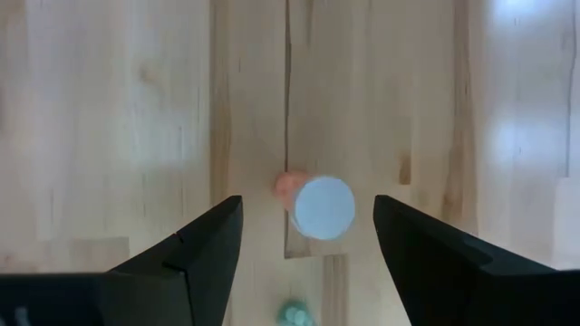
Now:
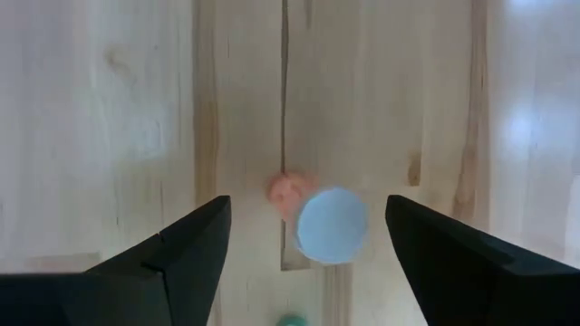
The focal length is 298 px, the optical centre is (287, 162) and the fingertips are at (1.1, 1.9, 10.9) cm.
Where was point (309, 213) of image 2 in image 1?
[306, 199]
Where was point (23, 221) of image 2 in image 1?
[67, 209]
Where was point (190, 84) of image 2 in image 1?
[207, 94]
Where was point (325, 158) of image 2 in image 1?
[323, 158]
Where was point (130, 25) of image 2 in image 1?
[160, 44]
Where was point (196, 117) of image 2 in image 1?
[211, 123]
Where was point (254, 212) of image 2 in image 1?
[262, 205]
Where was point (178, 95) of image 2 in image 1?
[197, 104]
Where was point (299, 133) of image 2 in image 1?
[300, 136]
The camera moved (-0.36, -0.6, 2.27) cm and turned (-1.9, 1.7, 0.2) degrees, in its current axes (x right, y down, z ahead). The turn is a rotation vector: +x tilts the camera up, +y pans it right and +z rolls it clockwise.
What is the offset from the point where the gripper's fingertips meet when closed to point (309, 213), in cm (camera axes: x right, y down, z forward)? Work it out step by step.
In image 1: (306, 199)
Lens distortion: small
With the camera's turn undone = (306, 199) rotated by (1.9, -1.7, -0.2) degrees = (297, 189)
Disparity in y = 189 − 213 = -24 px
Pixels from centre = 189 − 162 = 27 px
Depth = (focal length × move down − pixels from centre × move ahead) / disparity = (298 × (-0.6) − 27 × 2.27) / (-24) = (-178.8 − 61.29) / (-24) = -240.09 / (-24) = 10.0 cm
Right of the camera = (x − centre x) × depth / focal length = (309 − 287) × 10.0 / 298 = 0.7 cm
Down from the camera = (y − centre y) × depth / focal length = (213 − 162) × 10.0 / 298 = 1.7 cm
From the fingertips = (right, down, depth) − fingertips = (0.7, 1.7, 10.0) − (1.1, 1.9, 10.9) = (-0.4, -0.2, -0.9) cm
Would closing now pinch that exact spot? yes
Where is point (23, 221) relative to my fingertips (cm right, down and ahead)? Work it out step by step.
In image 1: (67, 209)
Lens distortion: small
With the camera's turn undone = (67, 209) rotated by (1.9, -1.7, -0.2) degrees = (54, 201)
Disparity in x = 54 − 23 = 31 px
Pixels from centre = 54 − 287 = -233 px
Depth = (focal length × move right − pixels from centre × move ahead) / disparity = (298 × (-0.36) − (-233) × 2.27) / 31 = (-107.28 − (-528.91)) / 31 = 421.63 / 31 = 13.6 cm
Right of the camera ≈ -12.3 cm
Down from the camera ≈ 2.7 cm
From the fingertips = (right, down, depth) − fingertips = (-12.3, 2.7, 13.6) − (1.1, 1.9, 10.9) = (-13.4, 0.8, 2.7) cm
Would closing now pinch that exact spot? no
